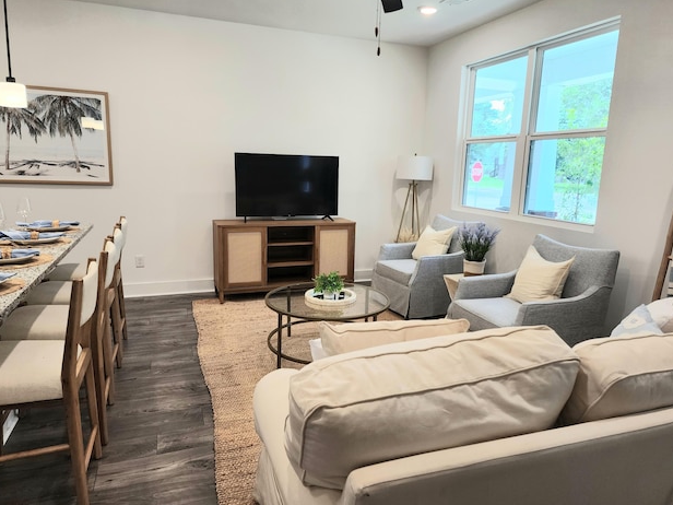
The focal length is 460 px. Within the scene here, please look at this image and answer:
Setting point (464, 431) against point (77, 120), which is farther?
point (77, 120)

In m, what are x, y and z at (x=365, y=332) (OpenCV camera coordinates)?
(0.09, 0.26, 1.46)

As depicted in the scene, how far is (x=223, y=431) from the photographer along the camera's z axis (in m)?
2.40

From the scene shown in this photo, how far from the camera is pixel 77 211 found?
14.6ft

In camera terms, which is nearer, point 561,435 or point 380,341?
point 561,435

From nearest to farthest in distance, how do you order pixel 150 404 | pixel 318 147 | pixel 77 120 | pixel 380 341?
pixel 380 341 < pixel 150 404 < pixel 77 120 < pixel 318 147

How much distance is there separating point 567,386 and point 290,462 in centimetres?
75

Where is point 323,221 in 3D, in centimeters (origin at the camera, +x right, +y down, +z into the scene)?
(-14, -34, 496)

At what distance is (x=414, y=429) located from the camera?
1003 mm

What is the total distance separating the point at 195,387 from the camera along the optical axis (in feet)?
9.40

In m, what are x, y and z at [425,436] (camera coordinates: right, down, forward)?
(0.20, 0.41, 1.02)

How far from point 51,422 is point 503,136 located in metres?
4.33

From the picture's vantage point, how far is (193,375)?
3024 millimetres

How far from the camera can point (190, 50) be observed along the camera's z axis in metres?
4.55

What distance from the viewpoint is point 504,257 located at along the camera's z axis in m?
4.45

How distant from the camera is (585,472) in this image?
1.11 metres

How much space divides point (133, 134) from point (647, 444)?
15.3 ft

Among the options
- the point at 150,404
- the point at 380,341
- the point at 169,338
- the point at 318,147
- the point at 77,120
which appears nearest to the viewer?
the point at 380,341

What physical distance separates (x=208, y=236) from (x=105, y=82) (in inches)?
69.1

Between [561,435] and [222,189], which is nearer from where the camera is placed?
[561,435]

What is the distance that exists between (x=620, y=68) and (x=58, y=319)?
3919 millimetres

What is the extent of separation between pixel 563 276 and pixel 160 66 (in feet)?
13.4

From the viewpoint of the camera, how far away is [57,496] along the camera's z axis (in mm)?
1896
